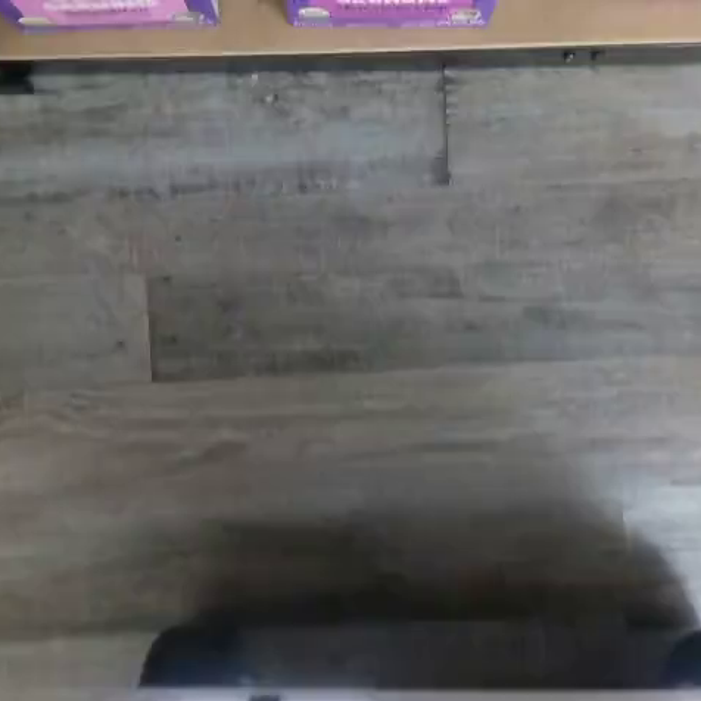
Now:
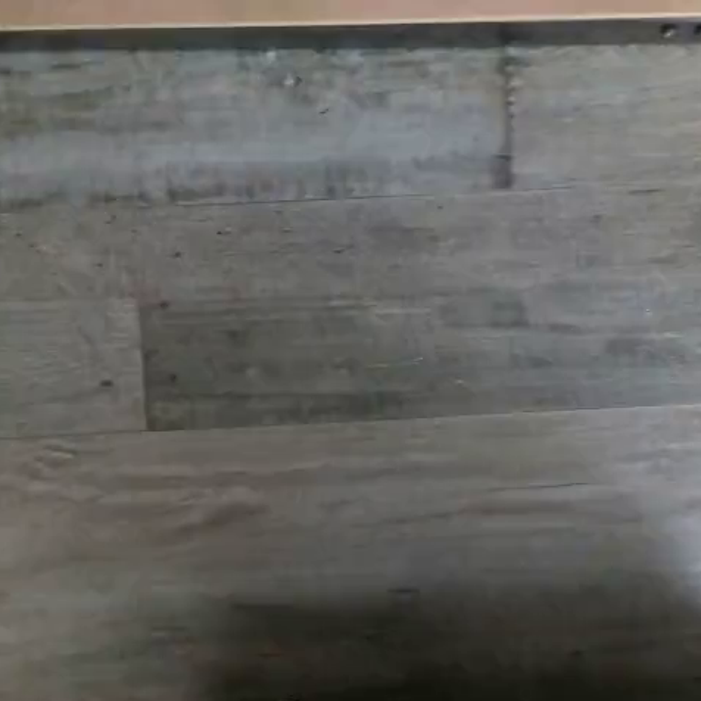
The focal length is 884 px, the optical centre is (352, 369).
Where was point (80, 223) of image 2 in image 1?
[99, 213]
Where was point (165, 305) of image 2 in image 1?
[168, 279]
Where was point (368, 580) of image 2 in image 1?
[332, 504]
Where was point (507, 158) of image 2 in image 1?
[444, 160]
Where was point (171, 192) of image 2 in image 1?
[173, 187]
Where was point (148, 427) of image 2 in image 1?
[153, 379]
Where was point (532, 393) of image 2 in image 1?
[465, 352]
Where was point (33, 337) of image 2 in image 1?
[60, 305]
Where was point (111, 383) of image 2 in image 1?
[124, 343]
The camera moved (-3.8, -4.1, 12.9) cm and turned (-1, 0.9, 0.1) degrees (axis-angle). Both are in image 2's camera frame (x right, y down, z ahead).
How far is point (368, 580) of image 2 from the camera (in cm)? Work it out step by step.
In image 1: (332, 504)
Lens distortion: small
With the camera's turn undone = (332, 504) rotated by (1, -0.9, -0.1) degrees = (318, 488)
Disparity in y = 488 - 580 = -92 px
Pixels from centre = 488 - 369 = 119 px
Depth = (focal length · move down - pixels from centre · move ahead) / disparity = (884 · (-4.1) - 119 · 12.9) / (-92) = (-3624.4 - 1535.1) / (-92) = -5159.5 / (-92) = 56.1 cm
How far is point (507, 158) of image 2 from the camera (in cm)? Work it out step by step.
In image 1: (444, 160)
Lens distortion: small
With the camera's turn undone = (444, 160) rotated by (1, -0.9, -0.1) degrees = (430, 144)
Disparity in x = 430 - 507 = -77 px
Pixels from centre = 430 - 352 = 78 px
Depth = (focal length · move right - pixels from centre · move ahead) / disparity = (884 · (-3.8) - 78 · 12.9) / (-77) = (-3359.2 - 1006.2) / (-77) = -4365.4 / (-77) = 56.7 cm
